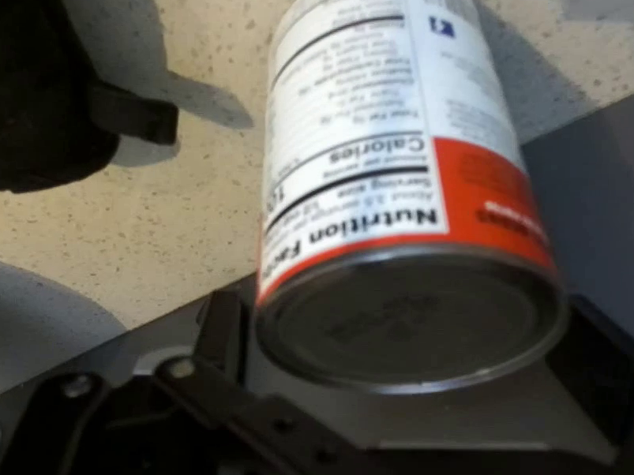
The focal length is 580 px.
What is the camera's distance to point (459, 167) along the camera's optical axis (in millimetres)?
129

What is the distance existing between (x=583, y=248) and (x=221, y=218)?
159 millimetres

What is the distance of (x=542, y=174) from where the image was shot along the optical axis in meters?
0.234

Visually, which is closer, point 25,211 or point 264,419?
point 264,419

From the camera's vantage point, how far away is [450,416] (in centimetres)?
20.5

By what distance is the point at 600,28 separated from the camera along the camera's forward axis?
0.671 feet

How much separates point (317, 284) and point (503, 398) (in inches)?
4.15

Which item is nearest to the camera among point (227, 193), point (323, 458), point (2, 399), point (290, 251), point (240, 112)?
point (323, 458)

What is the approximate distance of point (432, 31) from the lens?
157mm

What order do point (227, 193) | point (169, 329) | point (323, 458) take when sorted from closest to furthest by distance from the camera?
point (323, 458) → point (227, 193) → point (169, 329)

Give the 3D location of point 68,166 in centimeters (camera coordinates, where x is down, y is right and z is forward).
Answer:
(-2.5, -8.5, 19.5)

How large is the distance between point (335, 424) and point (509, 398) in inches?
2.83

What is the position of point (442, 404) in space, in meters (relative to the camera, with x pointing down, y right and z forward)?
(0.060, 0.045, 0.209)

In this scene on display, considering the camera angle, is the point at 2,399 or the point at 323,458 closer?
the point at 323,458

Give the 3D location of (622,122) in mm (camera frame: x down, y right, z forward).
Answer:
(-43, 114, 225)

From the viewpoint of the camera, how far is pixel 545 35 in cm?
20.5

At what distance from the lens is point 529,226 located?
5.10 inches

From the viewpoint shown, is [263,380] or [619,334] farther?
[263,380]

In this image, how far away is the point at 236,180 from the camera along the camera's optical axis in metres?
0.261

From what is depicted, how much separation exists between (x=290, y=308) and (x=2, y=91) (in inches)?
4.25

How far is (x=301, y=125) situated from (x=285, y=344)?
0.182ft

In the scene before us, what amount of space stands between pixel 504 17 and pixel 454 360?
4.68 inches

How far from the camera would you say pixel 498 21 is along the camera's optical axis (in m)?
0.201
